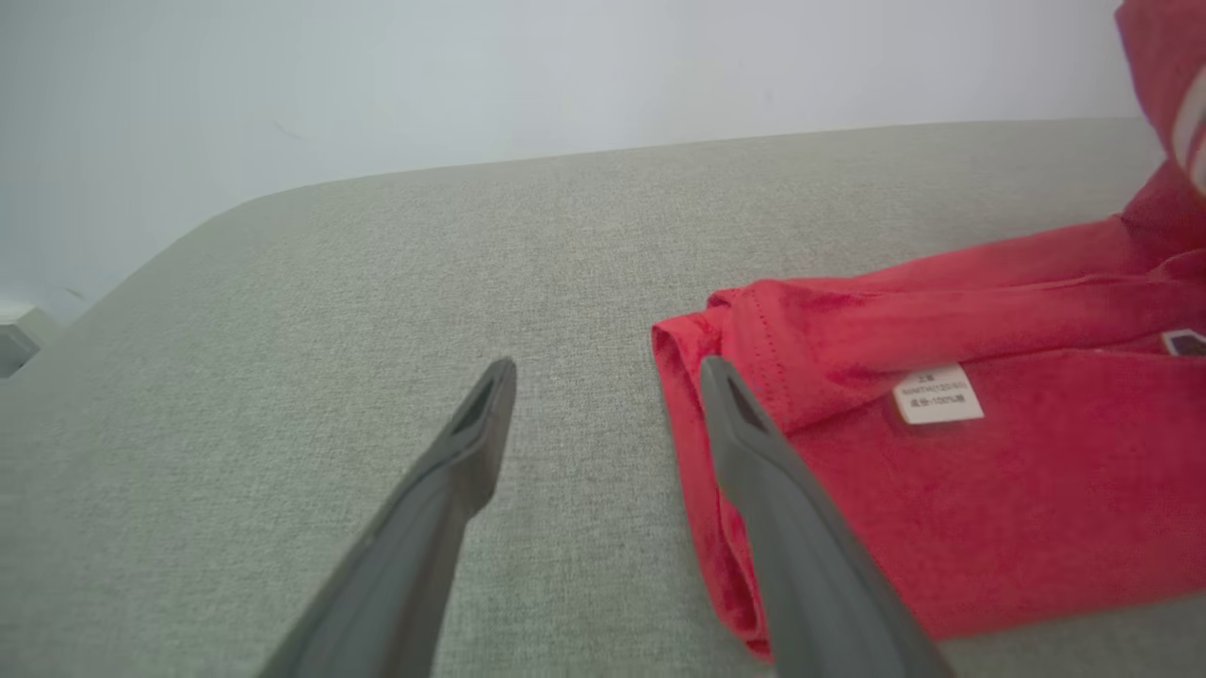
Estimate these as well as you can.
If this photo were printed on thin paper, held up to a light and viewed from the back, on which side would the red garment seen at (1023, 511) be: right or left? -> Left.
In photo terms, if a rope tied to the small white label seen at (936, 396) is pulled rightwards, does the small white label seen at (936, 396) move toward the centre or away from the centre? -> Away from the centre.
